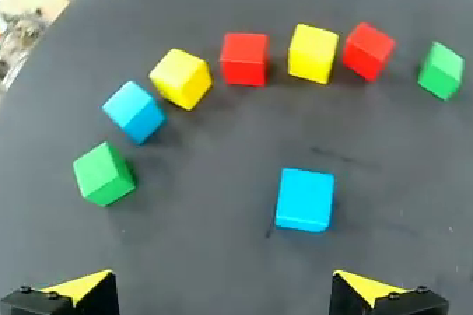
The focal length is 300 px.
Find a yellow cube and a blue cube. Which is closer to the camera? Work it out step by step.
Yellow cube: pixel (179, 76), depth ≈ 20.0 cm
Blue cube: pixel (304, 192), depth ≈ 16.4 cm
Comparison: 16.4 < 20.0
Answer: blue cube
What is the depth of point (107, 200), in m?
0.200
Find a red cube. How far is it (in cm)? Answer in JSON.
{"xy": [370, 48], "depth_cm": 19.3}
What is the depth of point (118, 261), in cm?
19.2
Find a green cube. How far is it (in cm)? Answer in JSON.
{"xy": [102, 171], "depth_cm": 18.3}
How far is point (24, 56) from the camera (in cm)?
89.5
